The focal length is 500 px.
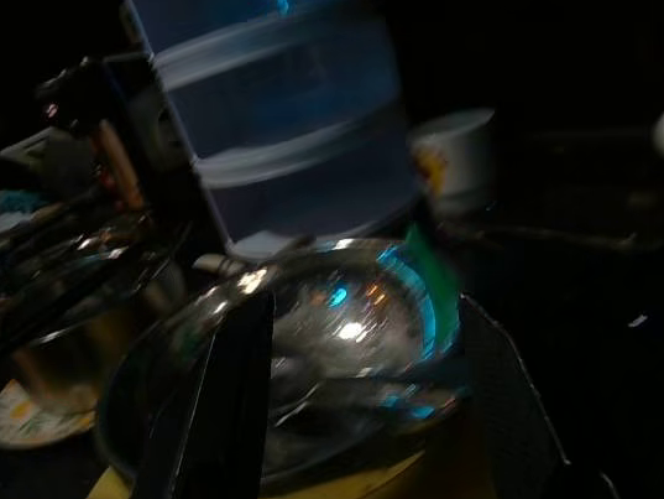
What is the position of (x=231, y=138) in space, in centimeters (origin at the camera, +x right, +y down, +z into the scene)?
(-9.3, -10.4, 45.9)

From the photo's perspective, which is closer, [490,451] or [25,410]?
[490,451]

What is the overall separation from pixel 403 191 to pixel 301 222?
0.360 feet

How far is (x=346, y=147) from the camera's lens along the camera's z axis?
1.479 feet

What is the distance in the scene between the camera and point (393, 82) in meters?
0.499

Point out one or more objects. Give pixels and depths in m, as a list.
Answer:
- bowl [339,313]: 0.256 m

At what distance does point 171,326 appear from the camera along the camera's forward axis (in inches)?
10.78

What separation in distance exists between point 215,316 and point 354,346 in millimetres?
85

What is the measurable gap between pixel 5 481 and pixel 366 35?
0.449 m

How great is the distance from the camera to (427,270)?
9.54 inches

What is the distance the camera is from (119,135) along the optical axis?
2.360 ft

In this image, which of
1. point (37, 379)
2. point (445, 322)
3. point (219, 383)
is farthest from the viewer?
point (37, 379)

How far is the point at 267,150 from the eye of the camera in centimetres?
44.1

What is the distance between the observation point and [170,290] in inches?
15.40

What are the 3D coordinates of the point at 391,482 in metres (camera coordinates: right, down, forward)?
(0.020, 0.077, 0.168)

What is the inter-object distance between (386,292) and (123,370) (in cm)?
13.5

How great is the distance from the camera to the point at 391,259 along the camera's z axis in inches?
10.10

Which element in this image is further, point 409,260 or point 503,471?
point 409,260
